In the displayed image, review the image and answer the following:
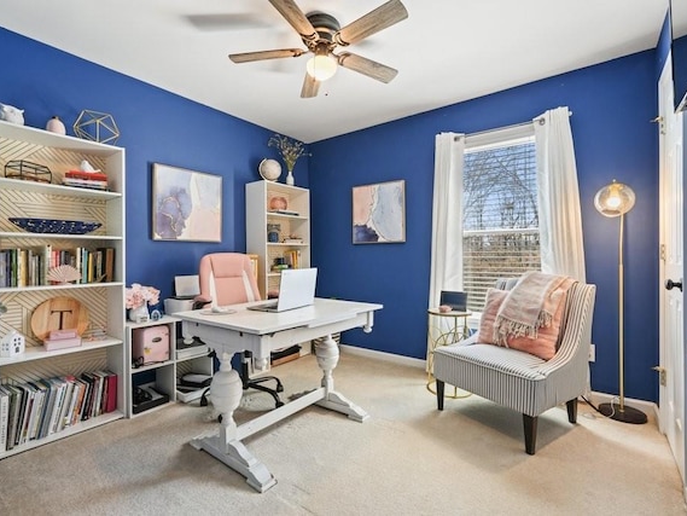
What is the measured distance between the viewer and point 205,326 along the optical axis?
6.12 feet

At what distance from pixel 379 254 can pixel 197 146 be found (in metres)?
2.13

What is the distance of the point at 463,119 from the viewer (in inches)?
129

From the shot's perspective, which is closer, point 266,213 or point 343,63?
point 343,63

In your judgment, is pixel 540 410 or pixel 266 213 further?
pixel 266 213

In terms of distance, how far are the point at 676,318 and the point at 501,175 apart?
163cm

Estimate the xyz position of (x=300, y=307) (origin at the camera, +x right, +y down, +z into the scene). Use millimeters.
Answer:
(-279, 316, 2189)

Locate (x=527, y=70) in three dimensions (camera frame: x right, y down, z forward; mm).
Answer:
(1426, -1457, 2721)

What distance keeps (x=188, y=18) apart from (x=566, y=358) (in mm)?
3080

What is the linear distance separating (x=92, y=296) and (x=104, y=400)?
735 mm

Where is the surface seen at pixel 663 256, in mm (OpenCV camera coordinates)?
(2078, -7, 2292)

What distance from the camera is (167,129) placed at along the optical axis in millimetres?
2968

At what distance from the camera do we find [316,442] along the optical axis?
81.1 inches

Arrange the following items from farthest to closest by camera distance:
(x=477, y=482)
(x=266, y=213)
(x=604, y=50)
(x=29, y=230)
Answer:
(x=266, y=213)
(x=604, y=50)
(x=29, y=230)
(x=477, y=482)

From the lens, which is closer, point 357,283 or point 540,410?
point 540,410

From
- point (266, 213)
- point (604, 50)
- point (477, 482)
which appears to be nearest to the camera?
point (477, 482)

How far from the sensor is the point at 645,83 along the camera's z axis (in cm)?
246

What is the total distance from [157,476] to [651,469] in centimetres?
254

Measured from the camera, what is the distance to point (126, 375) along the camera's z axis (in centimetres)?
237

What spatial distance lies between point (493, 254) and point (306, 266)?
6.65 feet

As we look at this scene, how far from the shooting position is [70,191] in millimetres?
2229

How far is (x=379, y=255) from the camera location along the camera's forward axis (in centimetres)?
383

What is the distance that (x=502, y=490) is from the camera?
5.44 feet
